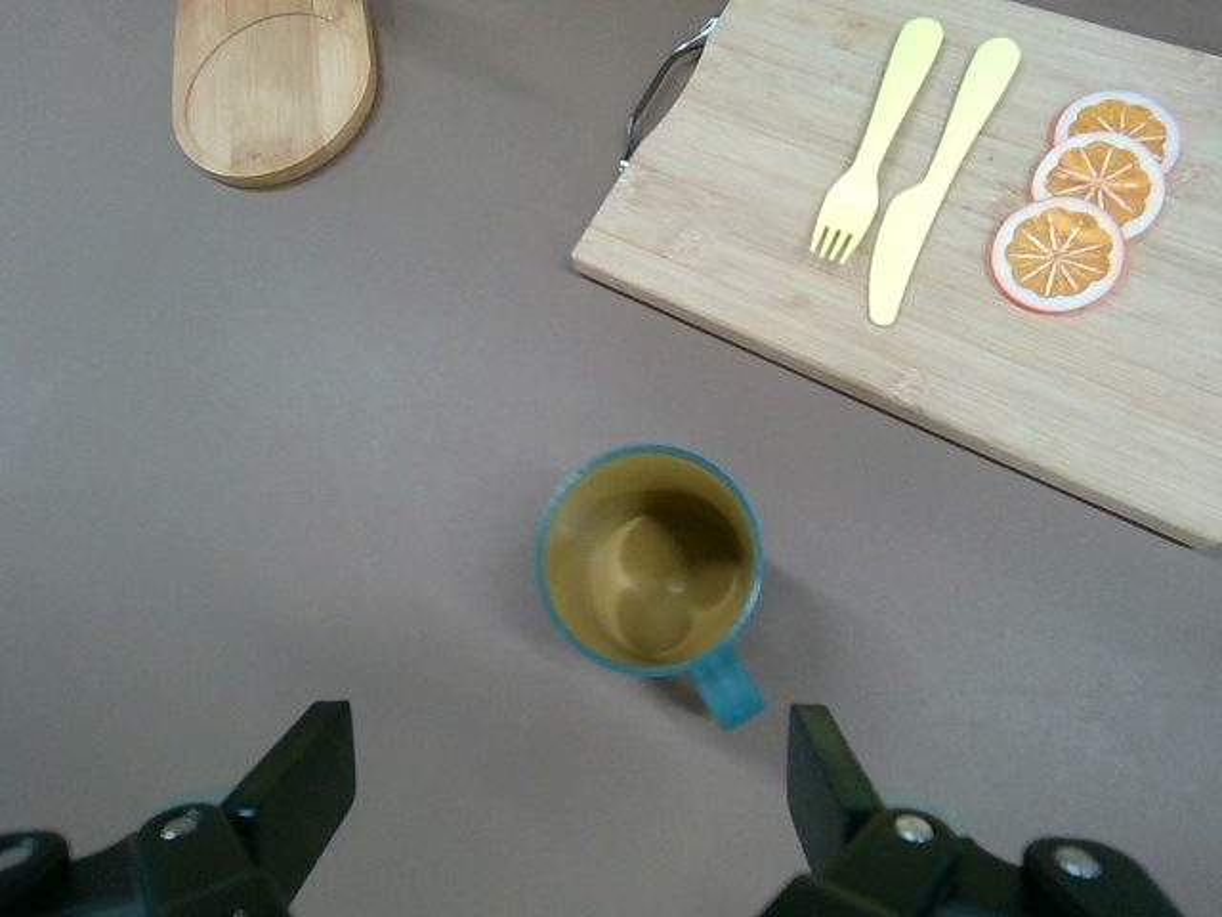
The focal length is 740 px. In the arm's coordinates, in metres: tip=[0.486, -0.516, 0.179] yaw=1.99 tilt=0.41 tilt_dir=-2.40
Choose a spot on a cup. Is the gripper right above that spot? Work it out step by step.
Cup: at (646, 545)
Spot straight below the gripper: (654, 719)
Offset right in the picture ≈ 0.000 m
Offset up in the picture ≈ 0.080 m
Picture right, in the arm's axes = (cos(yaw), sin(yaw)) = (cos(1.99), sin(1.99)) = (-0.407, 0.913)
Picture up, in the arm's axes = (-sin(yaw), cos(yaw)) = (-0.913, -0.407)
Move = offset right · picture right + offset up · picture up = 0.000 · (-0.407, 0.913) + 0.080 · (-0.913, -0.407) = (-0.073, -0.033) m
Goal = tip + move = (0.486, -0.516) + (-0.073, -0.033) = (0.413, -0.549) m
Distance to move = √((-0.073)² + (-0.033)²) = 0.080 m
Lined up (within 0.02 m)? 0.080 ≥ 0.02, so no
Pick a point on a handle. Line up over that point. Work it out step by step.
Handle: at (995, 62)
Spot straight below the gripper: (654, 719)
Offset right in the picture ≈ 0.192 m
Offset up in the picture ≈ 0.322 m
Picture right, in the arm's axes = (cos(yaw), sin(yaw)) = (cos(1.99), sin(1.99)) = (-0.407, 0.913)
Picture up, in the arm's axes = (-sin(yaw), cos(yaw)) = (-0.913, -0.407)
Move = offset right · picture right + offset up · picture up = 0.192 · (-0.407, 0.913) + 0.322 · (-0.913, -0.407) = (-0.372, 0.044) m
Goal = tip + move = (0.486, -0.516) + (-0.372, 0.044) = (0.114, -0.472) m
Distance to move = √((-0.372)² + 0.044²) = 0.375 m
Already lined up (within 0.02 m)? 0.375 ≥ 0.02, so no
